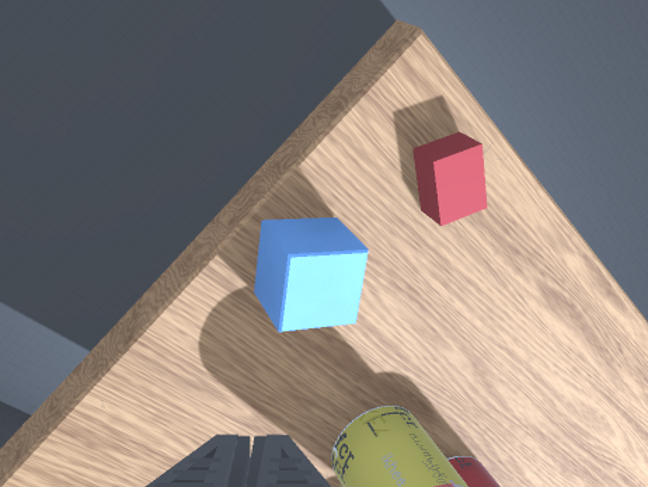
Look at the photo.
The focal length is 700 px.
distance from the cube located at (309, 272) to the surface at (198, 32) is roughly 88.5 centimeters
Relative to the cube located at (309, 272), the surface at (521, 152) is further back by 115.6 centimeters.
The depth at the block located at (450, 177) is 38.6 centimeters.
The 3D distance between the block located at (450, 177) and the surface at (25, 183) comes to 93.2 centimeters.
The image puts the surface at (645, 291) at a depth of 188.4 centimeters.
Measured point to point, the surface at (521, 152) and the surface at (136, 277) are 84.4 centimeters apart.
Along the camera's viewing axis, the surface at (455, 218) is 39.9 centimeters out.
